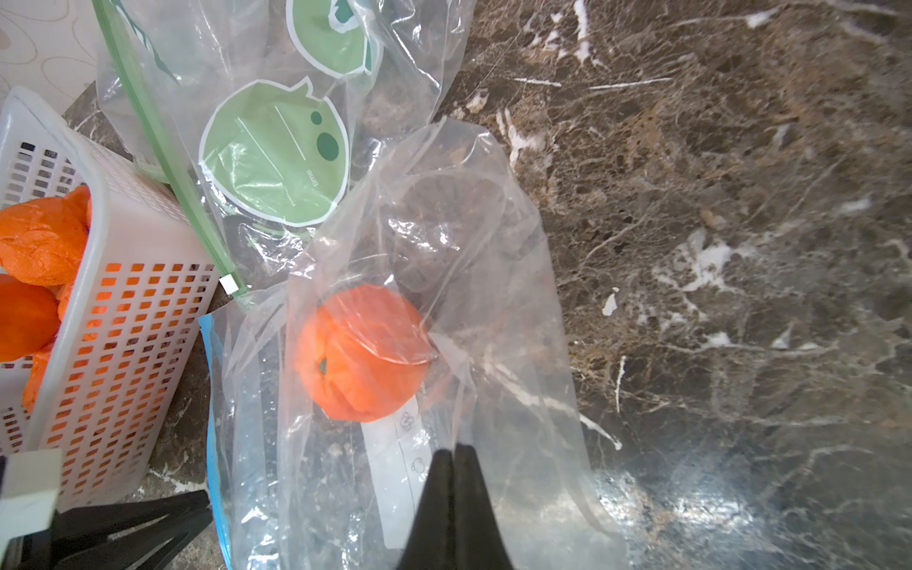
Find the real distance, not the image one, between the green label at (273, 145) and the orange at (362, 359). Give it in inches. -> Best guess: 6.1 inches.
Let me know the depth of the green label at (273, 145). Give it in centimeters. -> Around 22.1 centimeters.
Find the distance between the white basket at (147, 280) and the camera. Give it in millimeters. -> Roughly 236 millimeters.
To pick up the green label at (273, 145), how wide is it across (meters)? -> Looks like 0.104 meters.
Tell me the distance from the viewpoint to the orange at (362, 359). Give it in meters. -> Around 0.176 meters.
